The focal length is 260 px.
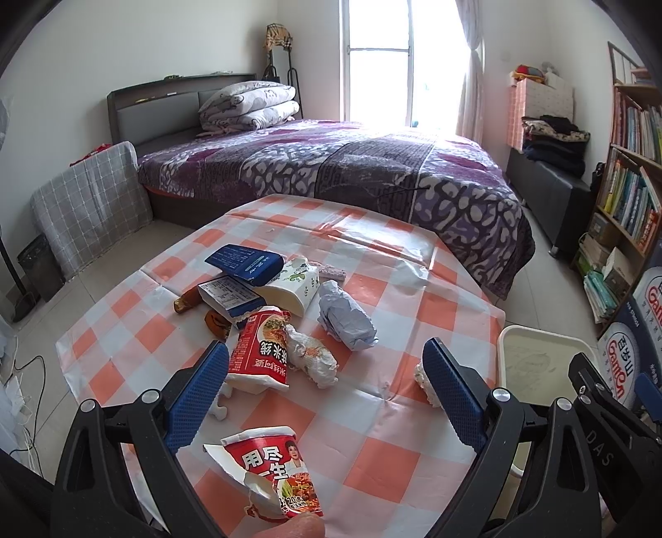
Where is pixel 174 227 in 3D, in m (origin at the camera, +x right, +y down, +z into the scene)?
(-0.782, -0.242, 1.137)

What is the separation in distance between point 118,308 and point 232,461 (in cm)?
35.2

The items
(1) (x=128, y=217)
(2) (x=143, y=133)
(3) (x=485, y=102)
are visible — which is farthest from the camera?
(3) (x=485, y=102)

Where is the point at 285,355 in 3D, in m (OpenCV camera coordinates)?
(-0.043, 0.085, 0.258)

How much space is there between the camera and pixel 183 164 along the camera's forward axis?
891 millimetres

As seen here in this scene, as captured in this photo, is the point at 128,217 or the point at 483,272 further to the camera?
the point at 128,217

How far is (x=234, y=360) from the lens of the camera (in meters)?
0.233

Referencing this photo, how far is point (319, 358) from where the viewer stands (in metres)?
0.247

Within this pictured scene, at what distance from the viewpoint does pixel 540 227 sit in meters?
1.156

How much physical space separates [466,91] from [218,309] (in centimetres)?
255.2

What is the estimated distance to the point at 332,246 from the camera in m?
0.449

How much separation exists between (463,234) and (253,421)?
1.797ft

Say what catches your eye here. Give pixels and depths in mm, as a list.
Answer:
- orange-and-white checked cloth (372,426): 214 mm
- crumpled wrapper (313,360): 247 mm
- red noodle cup (261,352): 237 mm
- purple patterned cover (372,174): 592 mm
- pale blue paper wad (346,321): 273 mm
- paper cup (294,286): 318 mm

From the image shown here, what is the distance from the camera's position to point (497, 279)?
51.4cm

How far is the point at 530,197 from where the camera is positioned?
1.239m

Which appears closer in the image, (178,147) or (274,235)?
(274,235)

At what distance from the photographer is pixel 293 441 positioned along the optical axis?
7.19 inches

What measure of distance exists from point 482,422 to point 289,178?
720 mm
